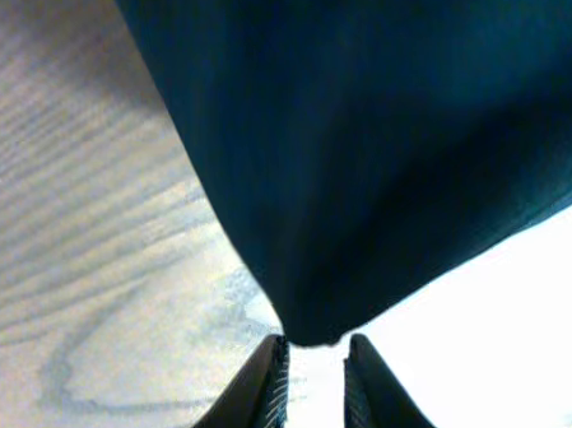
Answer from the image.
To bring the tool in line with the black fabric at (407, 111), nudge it right.
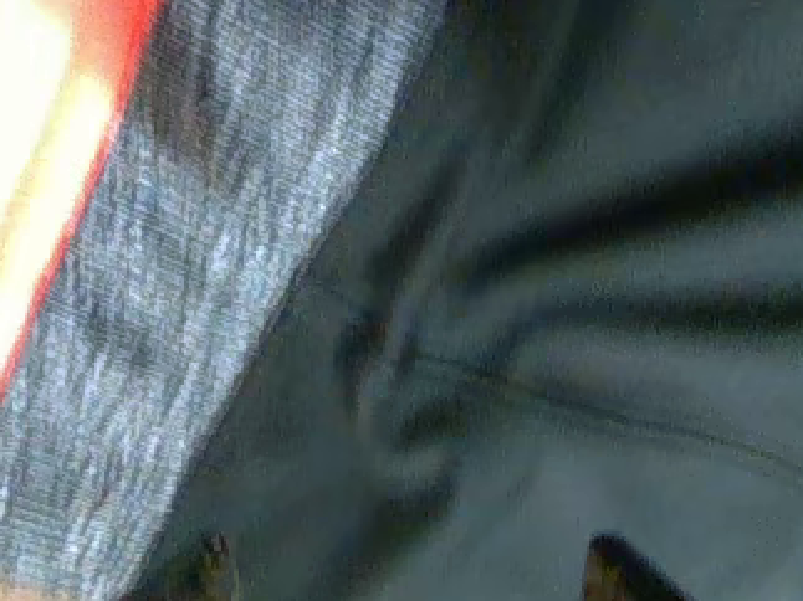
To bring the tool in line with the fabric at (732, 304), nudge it right.
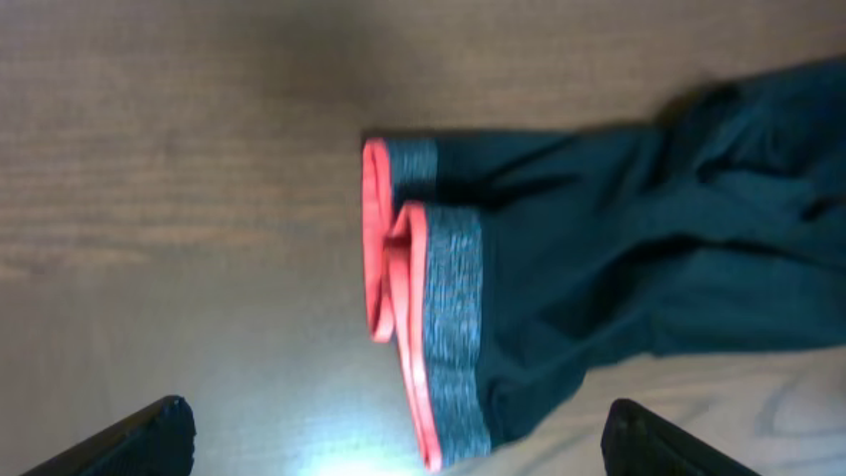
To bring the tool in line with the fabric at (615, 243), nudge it right.
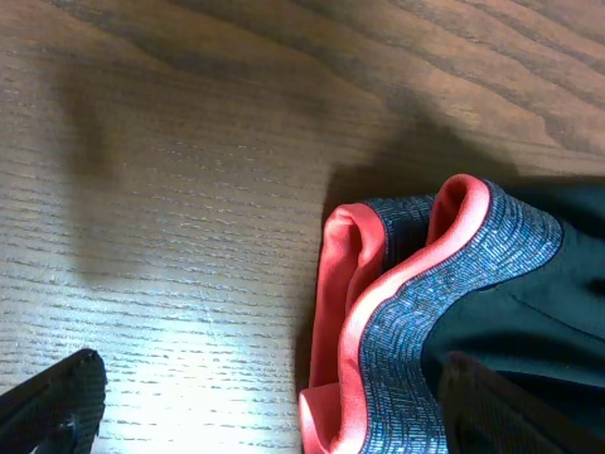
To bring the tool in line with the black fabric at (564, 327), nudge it right.
